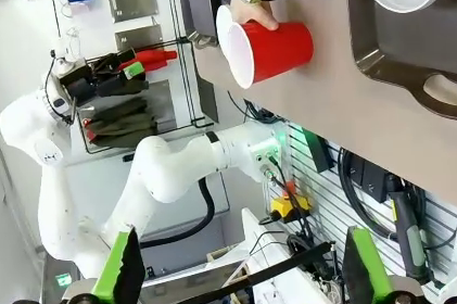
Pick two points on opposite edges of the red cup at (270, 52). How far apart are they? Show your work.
Real size ~ 7.8 cm
Endpoints: (258, 24), (280, 74)
Apparent size = sqrt((280 - 258)**2 + (74 - 24)**2) = 55 px
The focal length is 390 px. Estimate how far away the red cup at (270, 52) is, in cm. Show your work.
Depth = focal length * real size / apparent size = 390 * 7.8 / 55 = 55.3 cm
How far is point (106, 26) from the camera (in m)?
4.078
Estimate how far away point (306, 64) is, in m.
0.599
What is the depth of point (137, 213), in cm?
101.5
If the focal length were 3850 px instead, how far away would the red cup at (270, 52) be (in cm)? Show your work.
Depth = focal length * real size / apparent size = 3850 * 7.8 / 55 = 546.0 cm
